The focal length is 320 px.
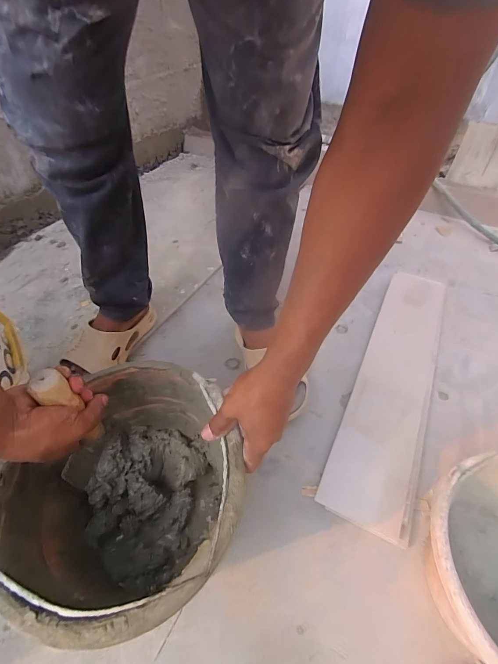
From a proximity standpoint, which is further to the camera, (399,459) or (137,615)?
(399,459)

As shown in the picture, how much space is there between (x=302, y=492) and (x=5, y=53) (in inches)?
26.84

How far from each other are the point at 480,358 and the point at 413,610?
19.35 inches

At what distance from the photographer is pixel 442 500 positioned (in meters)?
0.358

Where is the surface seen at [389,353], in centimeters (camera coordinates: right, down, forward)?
(29.0, 4.3, 66.3)

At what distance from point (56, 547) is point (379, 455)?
46.7 centimetres

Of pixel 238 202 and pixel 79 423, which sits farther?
pixel 238 202

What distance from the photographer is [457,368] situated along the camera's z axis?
662 mm

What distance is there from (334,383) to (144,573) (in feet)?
1.369

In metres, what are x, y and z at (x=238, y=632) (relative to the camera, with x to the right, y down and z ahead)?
(-0.014, 0.372, 0.403)

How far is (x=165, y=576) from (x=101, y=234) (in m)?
0.515

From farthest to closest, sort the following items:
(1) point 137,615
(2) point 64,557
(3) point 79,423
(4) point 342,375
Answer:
(4) point 342,375
(2) point 64,557
(3) point 79,423
(1) point 137,615

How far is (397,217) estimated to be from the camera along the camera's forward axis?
25.5 centimetres

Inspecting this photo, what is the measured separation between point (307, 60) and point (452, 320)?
62.4 cm

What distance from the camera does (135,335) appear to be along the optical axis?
2.232 ft

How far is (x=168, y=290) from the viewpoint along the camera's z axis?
0.830 meters

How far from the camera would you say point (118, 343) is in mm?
634

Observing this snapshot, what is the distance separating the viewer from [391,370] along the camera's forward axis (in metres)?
0.638

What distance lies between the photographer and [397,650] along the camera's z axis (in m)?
0.389

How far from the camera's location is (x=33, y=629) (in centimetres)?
26.0

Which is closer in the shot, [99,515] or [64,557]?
[64,557]

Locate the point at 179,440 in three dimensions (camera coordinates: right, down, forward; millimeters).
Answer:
(-106, 165, 494)

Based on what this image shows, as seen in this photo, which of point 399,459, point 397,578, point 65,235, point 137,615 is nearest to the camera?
point 137,615
